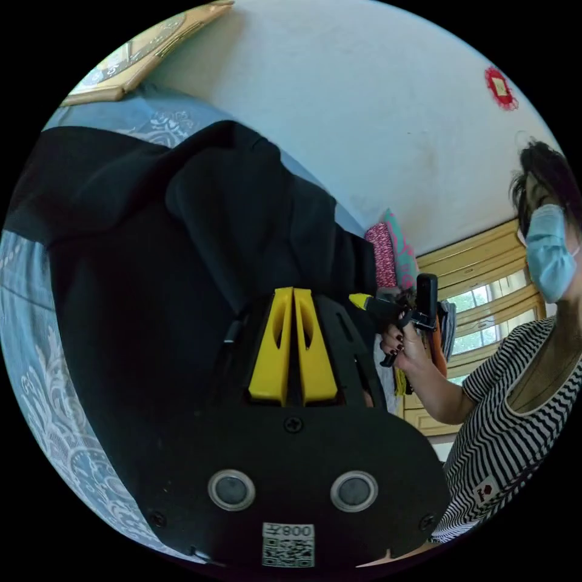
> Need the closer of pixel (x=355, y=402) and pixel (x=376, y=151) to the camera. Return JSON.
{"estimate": "pixel (x=355, y=402)"}
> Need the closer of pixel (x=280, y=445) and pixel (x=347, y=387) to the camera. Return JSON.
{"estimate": "pixel (x=280, y=445)"}
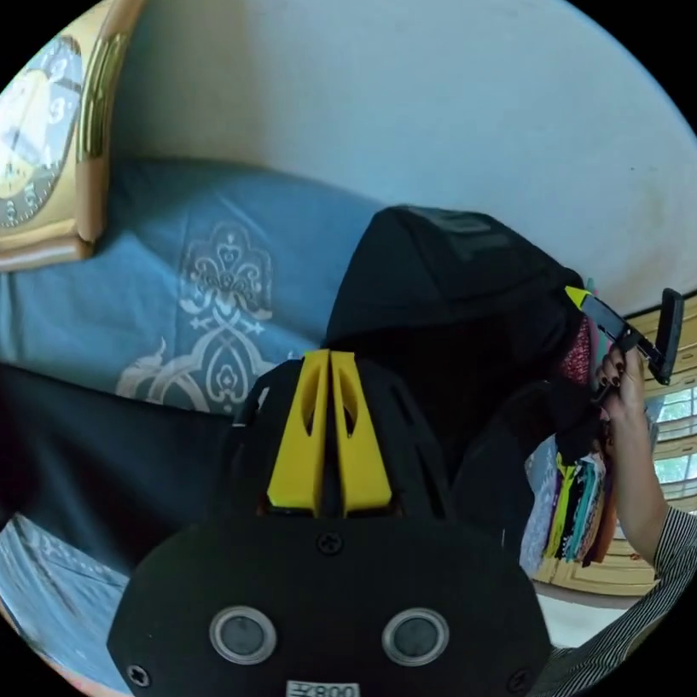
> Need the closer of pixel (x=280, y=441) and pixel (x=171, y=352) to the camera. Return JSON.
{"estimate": "pixel (x=280, y=441)"}
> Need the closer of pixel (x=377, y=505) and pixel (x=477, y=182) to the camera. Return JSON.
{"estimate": "pixel (x=377, y=505)"}
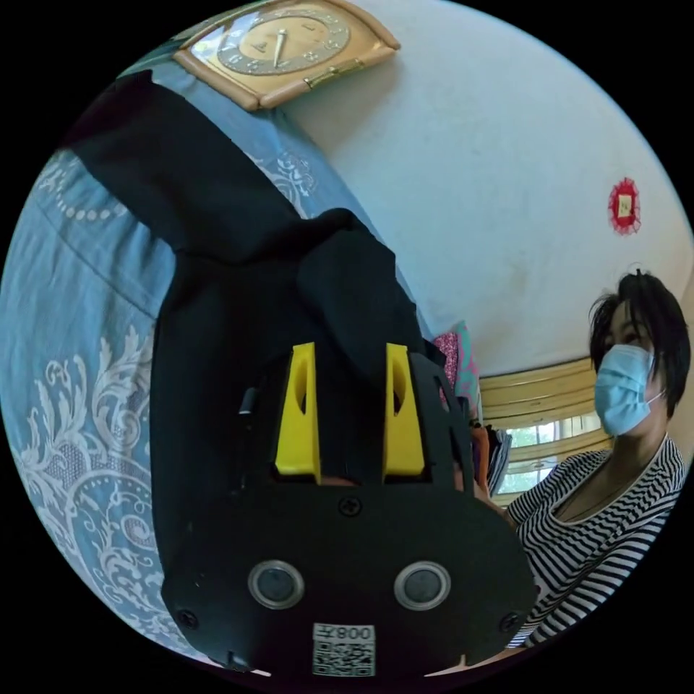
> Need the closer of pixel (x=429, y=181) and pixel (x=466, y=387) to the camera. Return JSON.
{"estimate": "pixel (x=429, y=181)"}
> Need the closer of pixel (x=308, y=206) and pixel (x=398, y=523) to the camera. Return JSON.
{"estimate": "pixel (x=398, y=523)"}
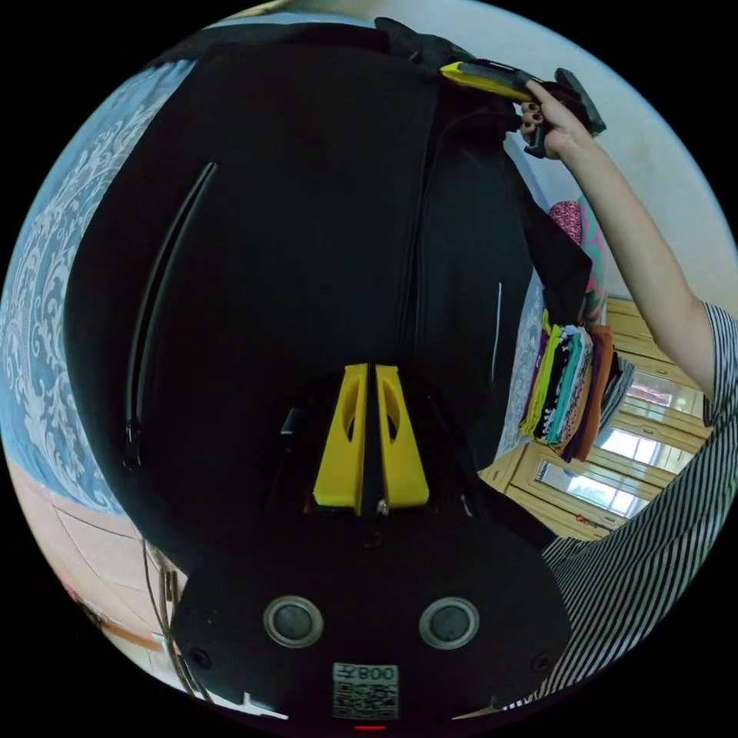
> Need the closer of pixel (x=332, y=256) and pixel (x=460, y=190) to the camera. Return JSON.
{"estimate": "pixel (x=332, y=256)"}
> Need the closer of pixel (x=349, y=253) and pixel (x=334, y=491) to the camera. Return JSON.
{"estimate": "pixel (x=334, y=491)"}
